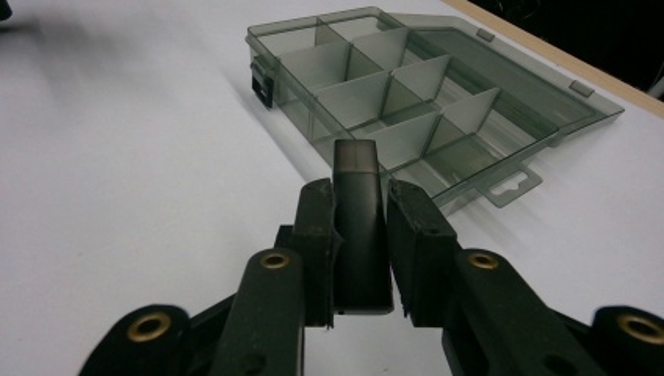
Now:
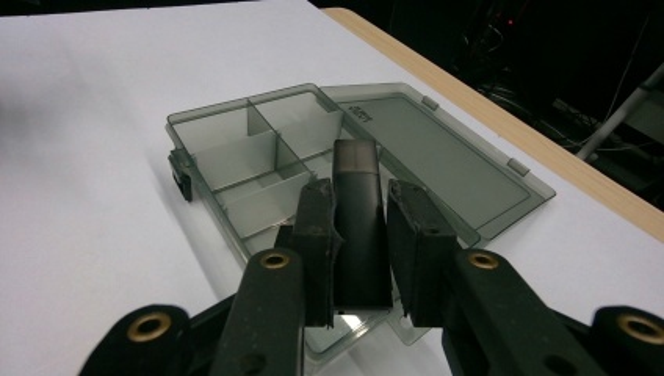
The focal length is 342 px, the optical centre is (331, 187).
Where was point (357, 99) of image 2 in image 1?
[417, 28]
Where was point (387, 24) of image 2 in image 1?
out of view
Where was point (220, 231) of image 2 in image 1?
[300, 132]
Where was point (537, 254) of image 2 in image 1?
[607, 163]
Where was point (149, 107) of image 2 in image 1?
[218, 36]
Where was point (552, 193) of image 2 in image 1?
[619, 109]
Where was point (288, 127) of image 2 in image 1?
[360, 39]
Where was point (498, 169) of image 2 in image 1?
[560, 91]
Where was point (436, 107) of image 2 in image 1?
[491, 38]
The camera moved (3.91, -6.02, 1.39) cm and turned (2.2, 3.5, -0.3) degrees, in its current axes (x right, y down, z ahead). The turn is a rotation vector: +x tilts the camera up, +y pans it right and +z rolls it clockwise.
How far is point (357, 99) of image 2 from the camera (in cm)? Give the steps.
In image 1: (417, 28)
Lens distortion: small
Without the rotation = (417, 28) rotated by (-2.2, -3.5, 0.3) degrees = (395, 46)
Disparity in y = 46 − 99 = -53 px
Pixels from centre = 46 − 187 = -141 px
Depth = (focal length × move down − pixels from centre × move ahead) ÷ disparity = (342 × (-6.02) − (-141) × 1.39) ÷ (-53) = (-2058.84 − (-195.99)) ÷ (-53) = -1862.85 ÷ (-53) = 35.1 cm
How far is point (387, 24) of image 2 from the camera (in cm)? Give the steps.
In image 1: out of view, so can't triangulate
Depth ≈ 145.2 cm
